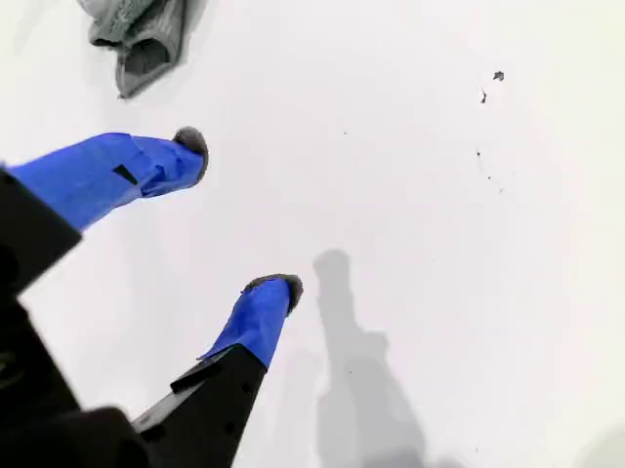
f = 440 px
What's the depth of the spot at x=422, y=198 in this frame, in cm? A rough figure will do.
It's 16 centimeters away.
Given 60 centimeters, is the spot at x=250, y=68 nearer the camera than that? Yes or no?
Yes.
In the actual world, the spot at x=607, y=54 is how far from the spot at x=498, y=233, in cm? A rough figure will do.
Looks like 6 centimeters.
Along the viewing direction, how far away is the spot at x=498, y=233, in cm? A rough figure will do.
14 centimeters, roughly.
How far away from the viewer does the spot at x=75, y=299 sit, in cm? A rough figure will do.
32 centimeters from the camera.
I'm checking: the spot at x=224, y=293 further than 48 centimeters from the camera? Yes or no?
No.
